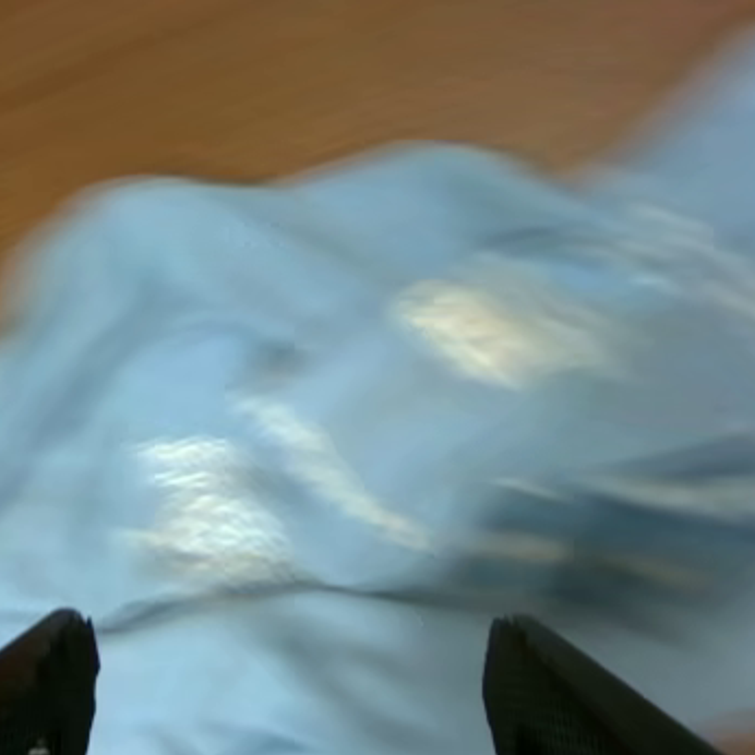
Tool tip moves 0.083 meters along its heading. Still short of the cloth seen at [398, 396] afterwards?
yes
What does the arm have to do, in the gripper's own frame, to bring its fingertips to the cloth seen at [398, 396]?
0.037 meters to the right, 0.031 meters down, 0.148 meters forward
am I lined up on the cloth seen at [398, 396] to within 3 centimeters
no
